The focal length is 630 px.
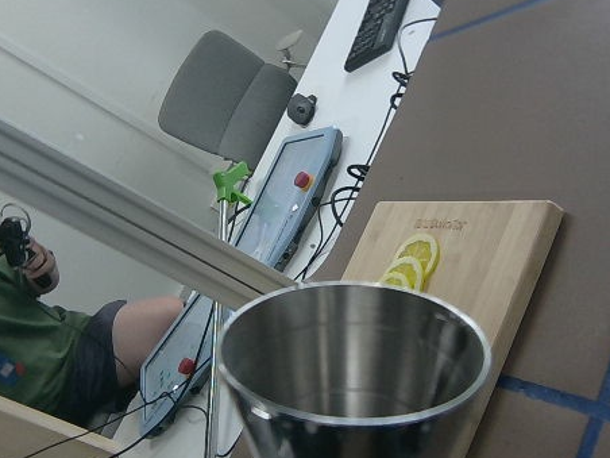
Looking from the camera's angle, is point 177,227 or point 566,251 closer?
point 566,251

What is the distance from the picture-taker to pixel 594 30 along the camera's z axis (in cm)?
54.9

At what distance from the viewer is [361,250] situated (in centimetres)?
65.9

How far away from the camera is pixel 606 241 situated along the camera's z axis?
1.432ft

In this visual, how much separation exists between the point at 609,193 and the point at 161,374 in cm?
79.5

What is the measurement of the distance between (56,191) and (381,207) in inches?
12.88

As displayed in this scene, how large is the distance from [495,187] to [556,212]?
0.316 feet

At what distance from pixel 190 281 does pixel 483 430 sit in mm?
339

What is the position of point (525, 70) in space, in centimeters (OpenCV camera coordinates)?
(21.3, -15.2, 60.4)

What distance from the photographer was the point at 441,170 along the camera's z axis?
64.3 centimetres

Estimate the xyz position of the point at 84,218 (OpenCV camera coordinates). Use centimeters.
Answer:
(-21.7, -1.1, 61.6)

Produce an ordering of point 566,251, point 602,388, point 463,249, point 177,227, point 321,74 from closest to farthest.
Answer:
1. point 602,388
2. point 566,251
3. point 463,249
4. point 177,227
5. point 321,74

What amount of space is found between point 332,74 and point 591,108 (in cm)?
68.3

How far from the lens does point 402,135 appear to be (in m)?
0.75

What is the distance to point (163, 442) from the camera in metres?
0.97

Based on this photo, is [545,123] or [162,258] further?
[162,258]

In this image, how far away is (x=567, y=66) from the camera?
556 mm

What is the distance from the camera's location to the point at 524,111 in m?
0.58

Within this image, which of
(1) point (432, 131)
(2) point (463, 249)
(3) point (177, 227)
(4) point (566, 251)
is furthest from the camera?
(1) point (432, 131)

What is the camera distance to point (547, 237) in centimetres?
46.6

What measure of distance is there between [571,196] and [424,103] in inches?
11.53

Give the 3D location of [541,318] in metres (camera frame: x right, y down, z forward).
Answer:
(0.168, 0.063, 0.449)

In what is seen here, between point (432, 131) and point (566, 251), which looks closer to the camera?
point (566, 251)
